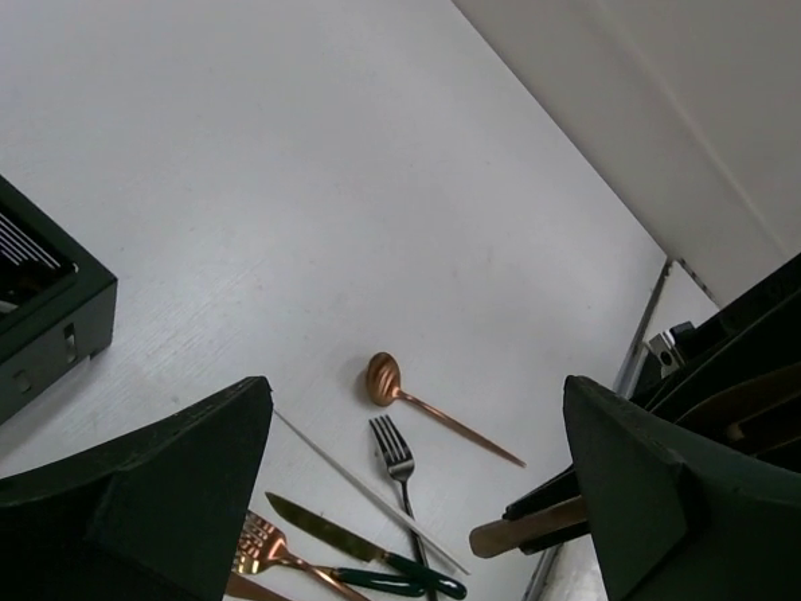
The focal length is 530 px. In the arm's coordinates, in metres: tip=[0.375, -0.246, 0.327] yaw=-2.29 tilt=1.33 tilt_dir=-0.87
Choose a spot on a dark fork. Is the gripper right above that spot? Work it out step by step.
Dark fork: pixel (393, 451)
Going straight down, the gripper lands at: (217, 490)
Offset right in the picture: about 0.142 m
Offset up in the picture: about 0.040 m
Picture right, in the arm's axes = (cos(yaw), sin(yaw)) = (cos(-2.29), sin(-2.29)) = (-0.659, -0.752)
Picture up, in the arm's axes = (-sin(yaw), cos(yaw)) = (0.752, -0.659)
Move = offset right * picture right + offset up * picture up = 0.142 * (-0.659, -0.752) + 0.040 * (0.752, -0.659) = (-0.063, -0.133) m
New position = tip + move = (0.375, -0.246) + (-0.063, -0.133) = (0.312, -0.379) m
Distance to move = sqrt((-0.063)^2 + (-0.133)^2) = 0.147 m
Lined up (within 0.02 m)? 0.147 >= 0.02, so no
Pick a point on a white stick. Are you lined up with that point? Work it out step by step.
White stick: pixel (363, 484)
Going straight down, the gripper lands at: (217, 490)
Offset right in the picture: about 0.118 m
Offset up in the picture: about 0.011 m
Picture right, in the arm's axes = (cos(yaw), sin(yaw)) = (cos(-2.29), sin(-2.29)) = (-0.659, -0.752)
Picture up, in the arm's axes = (-sin(yaw), cos(yaw)) = (0.752, -0.659)
Move = offset right * picture right + offset up * picture up = 0.118 * (-0.659, -0.752) + 0.011 * (0.752, -0.659) = (-0.069, -0.096) m
New position = tip + move = (0.375, -0.246) + (-0.069, -0.096) = (0.306, -0.342) m
Distance to move = sqrt((-0.069)^2 + (-0.096)^2) = 0.118 m
Lined up (within 0.02 m)? 0.118 >= 0.02, so no
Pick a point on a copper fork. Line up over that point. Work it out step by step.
Copper fork: pixel (269, 545)
Going straight down, the gripper lands at: (217, 490)
Offset right in the picture: about 0.044 m
Offset up in the picture: about -0.038 m
Picture right, in the arm's axes = (cos(yaw), sin(yaw)) = (cos(-2.29), sin(-2.29)) = (-0.659, -0.752)
Picture up, in the arm's axes = (-sin(yaw), cos(yaw)) = (0.752, -0.659)
Move = offset right * picture right + offset up * picture up = 0.044 * (-0.659, -0.752) + (-0.038) * (0.752, -0.659) = (-0.058, -0.008) m
New position = tip + move = (0.375, -0.246) + (-0.058, -0.008) = (0.317, -0.254) m
Distance to move = sqrt((-0.058)^2 + (-0.008)^2) = 0.059 m
Lined up already (within 0.02 m)? 0.059 >= 0.02, so no
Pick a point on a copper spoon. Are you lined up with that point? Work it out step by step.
Copper spoon: pixel (386, 379)
Going straight down, the gripper lands at: (217, 490)
Offset right in the picture: about 0.128 m
Offset up in the picture: about 0.101 m
Picture right, in the arm's axes = (cos(yaw), sin(yaw)) = (cos(-2.29), sin(-2.29)) = (-0.659, -0.752)
Picture up, in the arm's axes = (-sin(yaw), cos(yaw)) = (0.752, -0.659)
Move = offset right * picture right + offset up * picture up = 0.128 * (-0.659, -0.752) + 0.101 * (0.752, -0.659) = (-0.008, -0.163) m
New position = tip + move = (0.375, -0.246) + (-0.008, -0.163) = (0.367, -0.409) m
Distance to move = sqrt((-0.008)^2 + (-0.163)^2) = 0.163 m
Lined up (within 0.02 m)? 0.163 >= 0.02, so no
